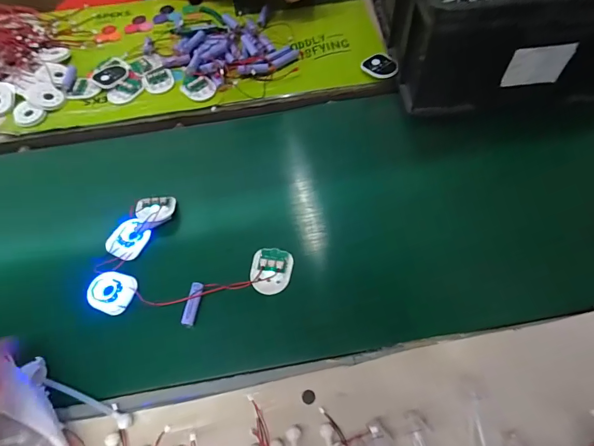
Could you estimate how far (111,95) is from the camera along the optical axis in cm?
63.1

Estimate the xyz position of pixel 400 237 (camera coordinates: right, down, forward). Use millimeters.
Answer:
(228, 31, 829)

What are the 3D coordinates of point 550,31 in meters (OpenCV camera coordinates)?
(0.323, -0.243, 0.481)

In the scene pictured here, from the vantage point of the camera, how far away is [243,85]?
0.618 meters

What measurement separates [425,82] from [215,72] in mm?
334

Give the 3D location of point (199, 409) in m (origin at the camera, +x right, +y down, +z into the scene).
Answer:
(-0.099, 0.189, 0.382)

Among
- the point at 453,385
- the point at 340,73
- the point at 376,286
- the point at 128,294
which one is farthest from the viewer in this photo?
the point at 376,286

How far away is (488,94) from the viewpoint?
1.873 feet

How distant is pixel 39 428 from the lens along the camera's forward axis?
1.190ft

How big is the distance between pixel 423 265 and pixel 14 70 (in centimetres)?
86.2

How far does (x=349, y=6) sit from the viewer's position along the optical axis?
0.757 metres

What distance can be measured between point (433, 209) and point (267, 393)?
541 mm

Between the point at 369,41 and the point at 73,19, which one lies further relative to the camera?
the point at 73,19

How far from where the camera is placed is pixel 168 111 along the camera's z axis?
0.618 metres

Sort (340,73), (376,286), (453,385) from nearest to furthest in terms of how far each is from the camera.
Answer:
(453,385)
(340,73)
(376,286)

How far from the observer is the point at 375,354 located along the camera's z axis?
41.1cm

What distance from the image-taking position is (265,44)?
669 millimetres

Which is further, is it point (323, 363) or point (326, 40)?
point (326, 40)

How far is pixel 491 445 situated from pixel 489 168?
1.704ft

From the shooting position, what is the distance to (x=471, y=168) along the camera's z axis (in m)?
0.726

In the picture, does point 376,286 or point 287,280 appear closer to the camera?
point 287,280

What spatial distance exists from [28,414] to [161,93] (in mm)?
484

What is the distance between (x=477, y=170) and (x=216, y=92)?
1.651ft
